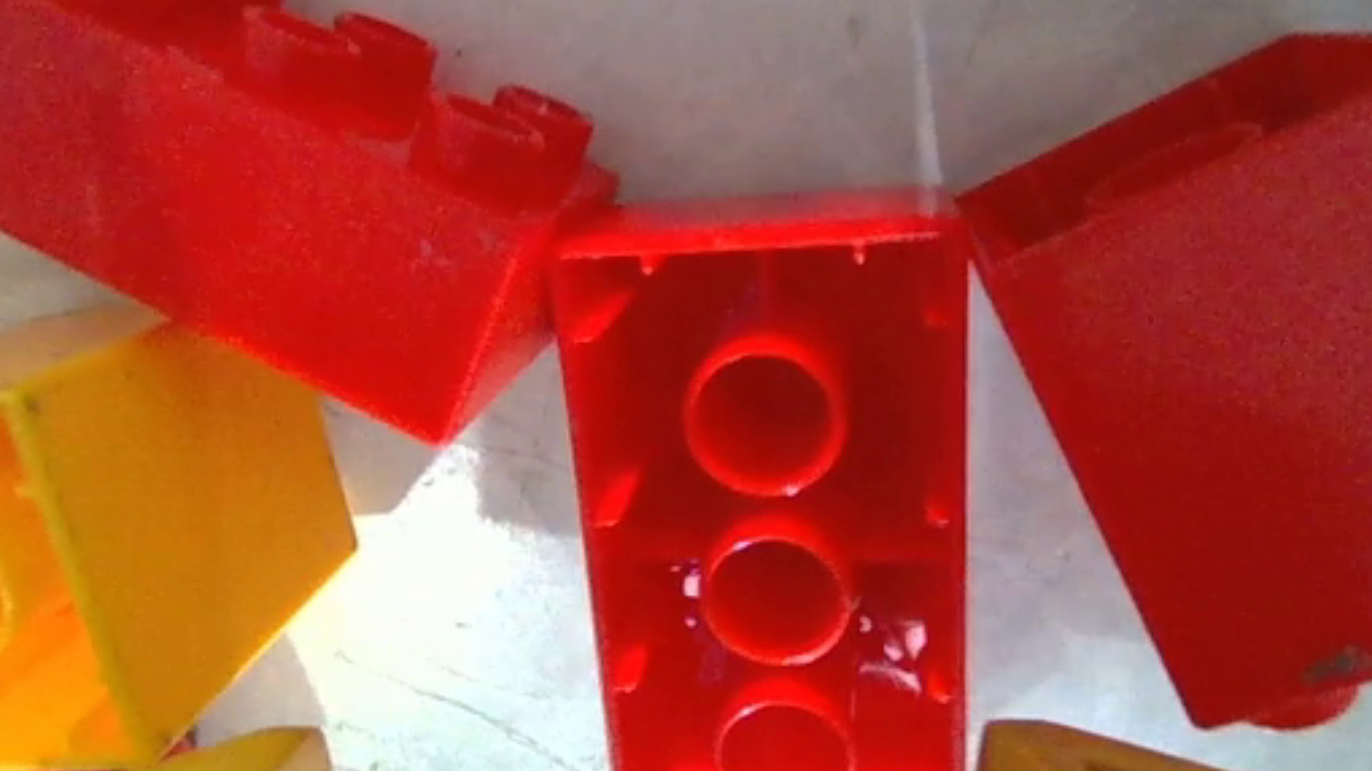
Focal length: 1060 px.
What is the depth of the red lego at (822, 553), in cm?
8.5
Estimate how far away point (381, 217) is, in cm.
7.6
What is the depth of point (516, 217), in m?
0.077
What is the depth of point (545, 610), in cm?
12.0
